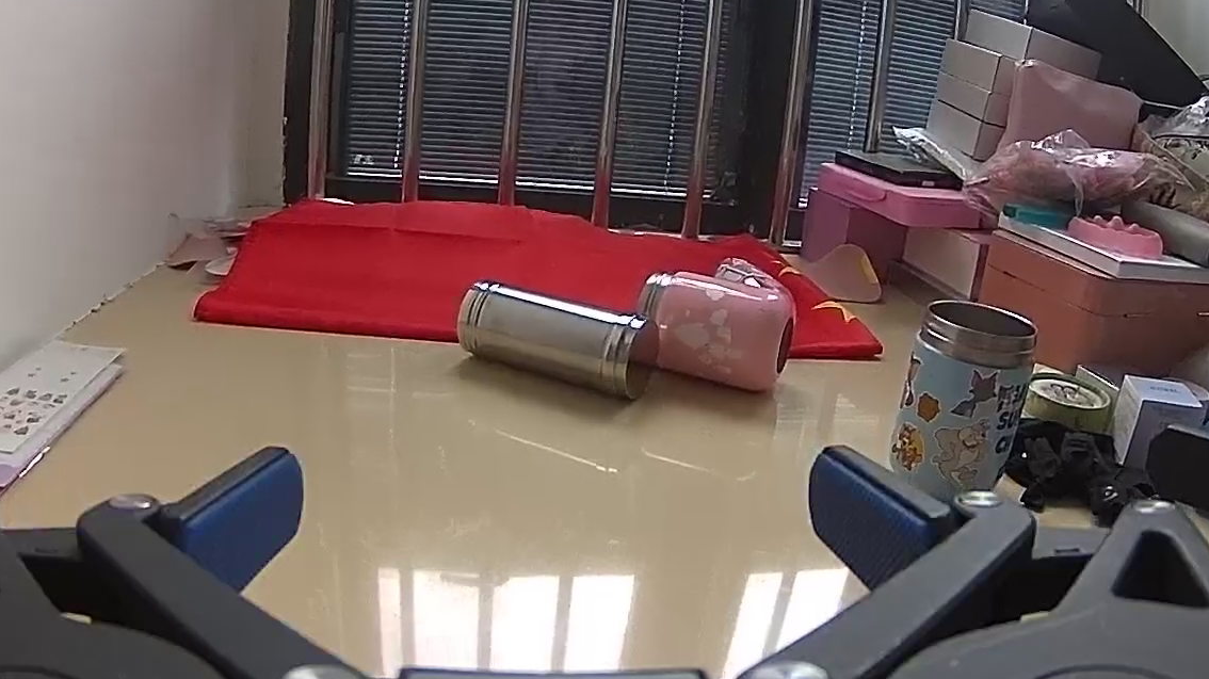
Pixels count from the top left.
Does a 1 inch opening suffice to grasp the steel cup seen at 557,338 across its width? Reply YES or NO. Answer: NO
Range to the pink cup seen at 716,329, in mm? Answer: 612 millimetres
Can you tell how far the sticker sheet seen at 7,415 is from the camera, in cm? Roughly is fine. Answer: 45 centimetres
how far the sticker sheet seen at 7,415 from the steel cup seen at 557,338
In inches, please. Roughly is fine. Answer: 16 inches
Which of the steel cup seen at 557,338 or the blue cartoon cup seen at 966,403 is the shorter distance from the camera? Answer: the blue cartoon cup
